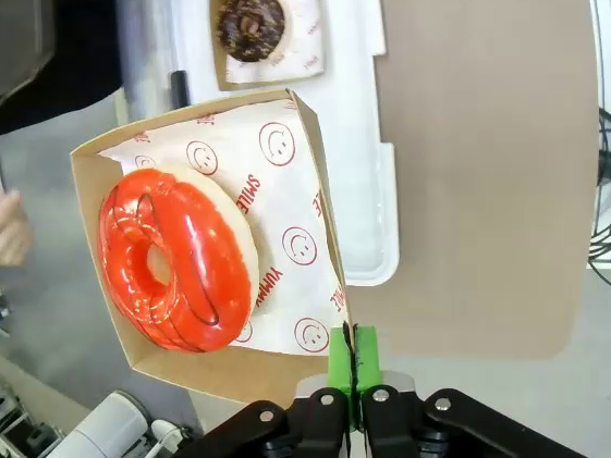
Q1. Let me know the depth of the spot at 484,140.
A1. 40.7cm

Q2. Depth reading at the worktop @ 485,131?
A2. 40.3cm

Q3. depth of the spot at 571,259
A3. 41.3cm

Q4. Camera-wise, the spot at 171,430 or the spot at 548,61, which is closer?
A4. The spot at 548,61

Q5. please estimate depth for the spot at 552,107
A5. 36.3cm

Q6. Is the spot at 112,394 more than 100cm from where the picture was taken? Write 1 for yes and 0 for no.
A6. 1

